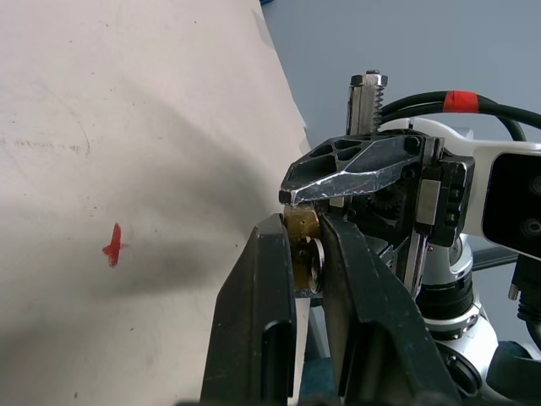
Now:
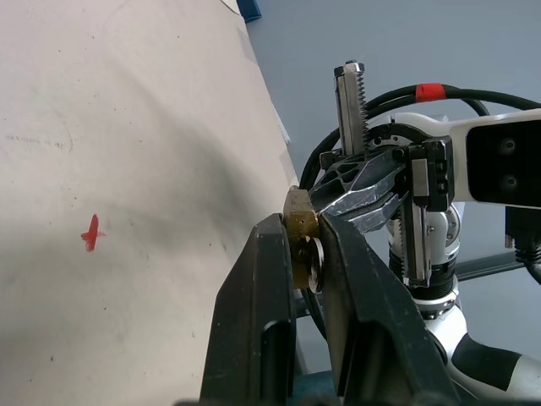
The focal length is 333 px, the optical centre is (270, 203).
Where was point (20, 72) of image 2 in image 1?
[28, 66]
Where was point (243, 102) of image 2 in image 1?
[261, 90]
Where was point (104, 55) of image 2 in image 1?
[119, 44]
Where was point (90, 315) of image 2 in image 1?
[117, 339]
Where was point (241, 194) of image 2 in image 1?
[264, 189]
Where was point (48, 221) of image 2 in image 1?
[66, 236]
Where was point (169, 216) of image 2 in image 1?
[194, 219]
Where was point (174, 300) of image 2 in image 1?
[203, 311]
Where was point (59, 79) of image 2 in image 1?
[72, 72]
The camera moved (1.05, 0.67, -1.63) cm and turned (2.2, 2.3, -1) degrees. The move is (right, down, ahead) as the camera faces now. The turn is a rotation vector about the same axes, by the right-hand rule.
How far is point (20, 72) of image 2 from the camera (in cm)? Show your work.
In image 1: (28, 66)
Lens distortion: small
Corrected for the turn = (28, 66) rotated by (-2.2, -2.3, 1) degrees = (13, 72)
Disparity in x = 13 - 20 = -7 px, too small to triangulate
Depth ≈ 12.1 cm
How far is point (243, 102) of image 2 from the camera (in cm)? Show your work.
In image 1: (261, 90)
Lens distortion: small
Corrected for the turn = (261, 90) rotated by (-2.2, -2.3, 1) degrees = (250, 104)
Disparity in x = 250 - 243 = 7 px, too small to triangulate
Depth ≈ 43.7 cm
